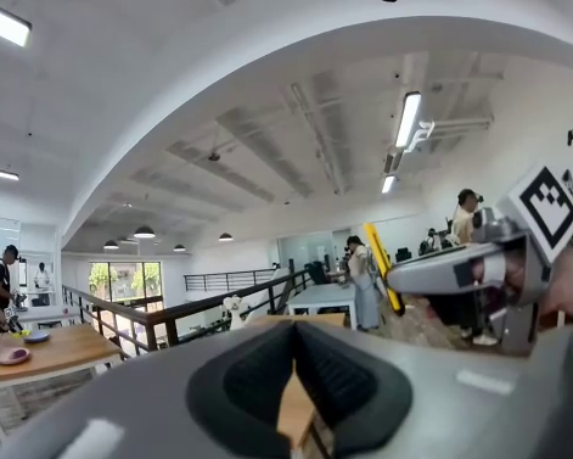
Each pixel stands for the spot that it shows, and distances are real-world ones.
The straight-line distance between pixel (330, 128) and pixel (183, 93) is 2.90m.
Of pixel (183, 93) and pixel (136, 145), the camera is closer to pixel (183, 93).
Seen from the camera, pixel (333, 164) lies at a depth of 4.34m.
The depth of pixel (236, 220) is 7.44m.
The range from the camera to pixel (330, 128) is 3.14m.
